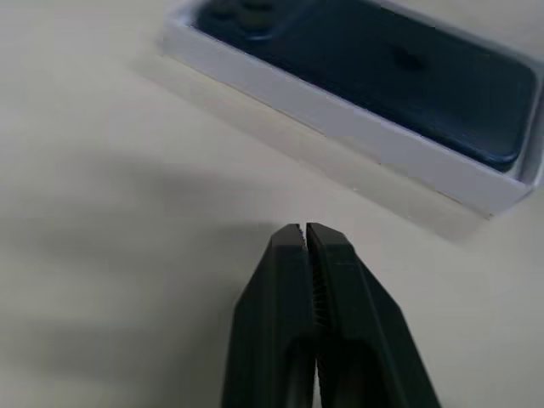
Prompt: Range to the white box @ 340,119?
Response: It's roughly 14.8 cm from the lens.

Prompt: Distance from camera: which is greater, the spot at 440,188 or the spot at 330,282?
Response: The spot at 440,188, it's more distant.

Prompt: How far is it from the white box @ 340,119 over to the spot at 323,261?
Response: It comes to 9.3 cm.

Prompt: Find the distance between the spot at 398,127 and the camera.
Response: About 13.8 cm from the camera.

